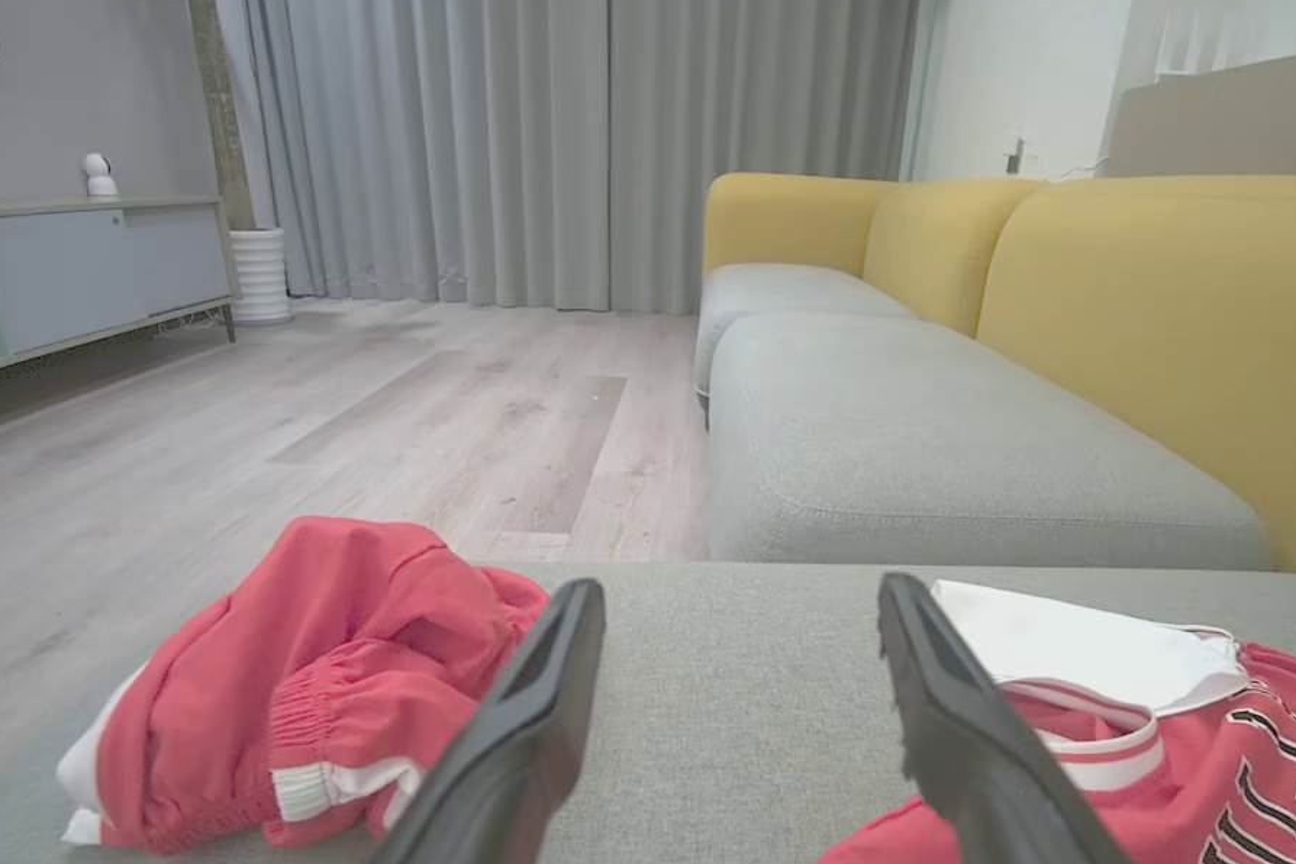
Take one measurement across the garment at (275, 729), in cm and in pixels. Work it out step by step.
Actual size ≈ 14.0 cm
Opposite edges: (182, 850), (428, 531)
Size in the image = sqrt((428 - 182)^2 + (850 - 531)^2) = 403 px
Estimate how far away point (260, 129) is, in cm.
319.7
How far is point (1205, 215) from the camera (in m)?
0.95
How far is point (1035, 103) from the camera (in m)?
2.07
